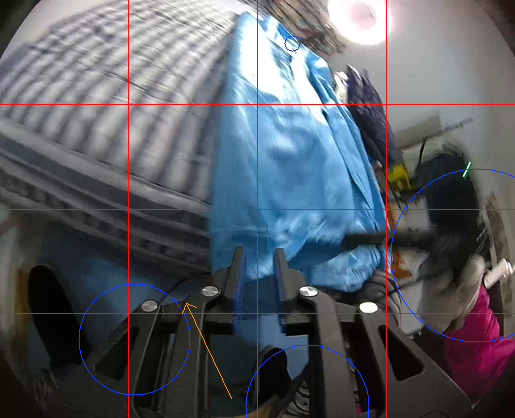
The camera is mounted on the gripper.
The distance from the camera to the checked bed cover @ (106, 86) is 0.10m.
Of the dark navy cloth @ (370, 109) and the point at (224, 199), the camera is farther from the dark navy cloth @ (370, 109).
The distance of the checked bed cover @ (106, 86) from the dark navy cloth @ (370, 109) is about 0.62m.
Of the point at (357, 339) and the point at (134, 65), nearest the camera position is the point at (357, 339).
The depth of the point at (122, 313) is 0.26m.
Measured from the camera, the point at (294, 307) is 0.07m away.
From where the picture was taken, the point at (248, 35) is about 0.28m away.
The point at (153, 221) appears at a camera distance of 0.14m.
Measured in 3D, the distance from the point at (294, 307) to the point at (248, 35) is 0.42m.
